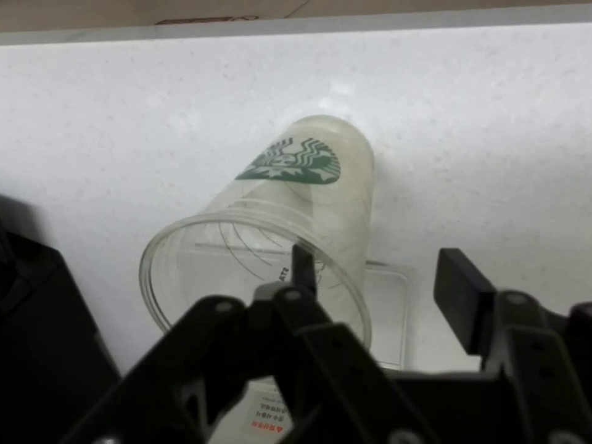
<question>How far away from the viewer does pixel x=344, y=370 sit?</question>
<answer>8.8 centimetres</answer>
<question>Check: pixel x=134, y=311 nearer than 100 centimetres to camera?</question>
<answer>yes</answer>
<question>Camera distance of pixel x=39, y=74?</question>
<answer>31.8 centimetres</answer>
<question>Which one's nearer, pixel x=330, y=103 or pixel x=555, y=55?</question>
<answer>pixel x=555, y=55</answer>
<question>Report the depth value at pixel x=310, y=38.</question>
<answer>25.2 centimetres</answer>
